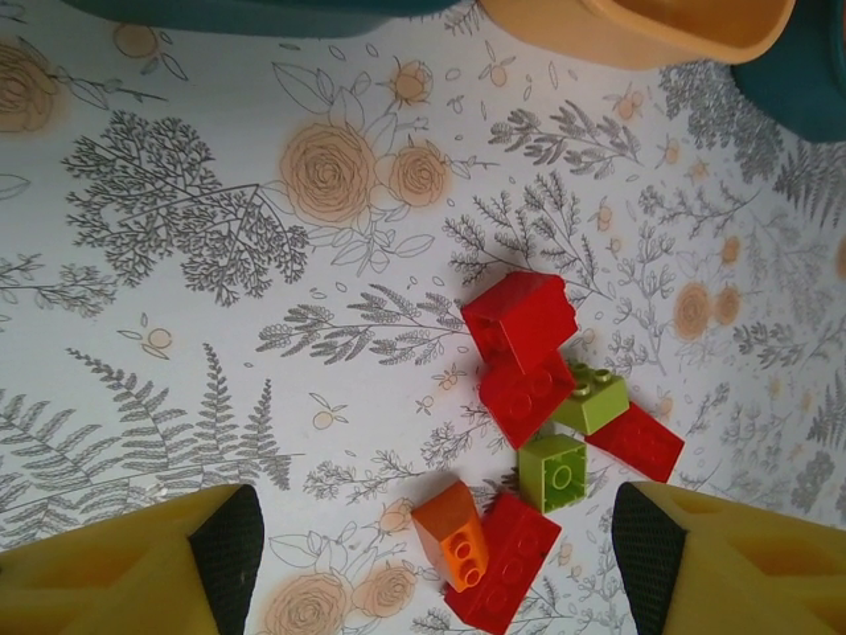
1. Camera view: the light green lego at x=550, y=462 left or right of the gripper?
Right.
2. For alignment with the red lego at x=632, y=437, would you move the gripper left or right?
Right.
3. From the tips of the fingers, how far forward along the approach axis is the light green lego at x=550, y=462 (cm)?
Around 14.4 cm.
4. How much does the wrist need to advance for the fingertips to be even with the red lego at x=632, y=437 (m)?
Around 0.165 m.
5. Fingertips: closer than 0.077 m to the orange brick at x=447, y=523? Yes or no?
No.
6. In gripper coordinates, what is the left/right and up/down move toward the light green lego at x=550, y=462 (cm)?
Right by 6.3 cm, then down by 11.6 cm.
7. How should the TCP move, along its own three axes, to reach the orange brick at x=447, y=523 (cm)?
Right by 0.7 cm, then down by 11.8 cm, then forward by 10.4 cm.
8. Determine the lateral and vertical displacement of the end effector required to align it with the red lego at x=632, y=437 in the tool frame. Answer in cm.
Right by 11.5 cm, then down by 11.7 cm.
